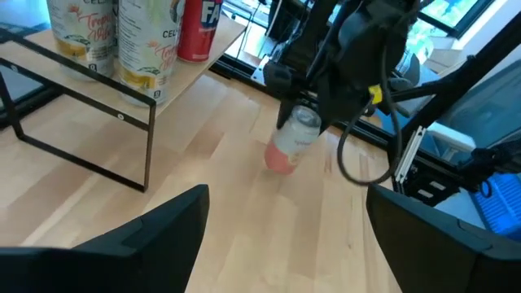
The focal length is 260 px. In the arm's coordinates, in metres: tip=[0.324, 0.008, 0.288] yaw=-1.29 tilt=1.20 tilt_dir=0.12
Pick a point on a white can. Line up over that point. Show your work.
White can: pixel (151, 17)
Going straight down, the gripper lands: below the image
Gap right in the image ≈ -0.110 m
Gap up in the image ≈ 0.193 m
Image right, in the arm's axes = (cos(yaw), sin(yaw)) = (cos(-1.29), sin(-1.29)) = (0.277, -0.961)
Image up, in the arm's axes = (-sin(yaw), cos(yaw)) = (0.961, 0.277)
Move = gap right × image right + gap up × image up = -0.110 × (0.277, -0.961) + 0.193 × (0.961, 0.277) = (0.155, 0.159) m
Goal = tip + move = (0.324, 0.008) + (0.155, 0.159) = (0.479, 0.167) m
Length of the move = √(0.155² + 0.159²) = 0.222 m
Lined up before the move (within 0.02 m)? 0.222 ≥ 0.02, so no
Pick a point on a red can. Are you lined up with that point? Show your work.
Red can: pixel (198, 28)
Going straight down, the gripper lands: below the image
Gap right in the image ≈ -0.079 m
Gap up in the image ≈ 0.324 m
Image right, in the arm's axes = (cos(yaw), sin(yaw)) = (cos(-1.29), sin(-1.29)) = (0.277, -0.961)
Image up, in the arm's axes = (-sin(yaw), cos(yaw)) = (0.961, 0.277)
Move = gap right × image right + gap up × image up = -0.079 × (0.277, -0.961) + 0.324 × (0.961, 0.277) = (0.289, 0.166) m
Goal = tip + move = (0.324, 0.008) + (0.289, 0.166) = (0.613, 0.174) m
Length of the move = √(0.289² + 0.166²) = 0.333 m
Lined up (within 0.02 m)? 0.333 ≥ 0.02, so no
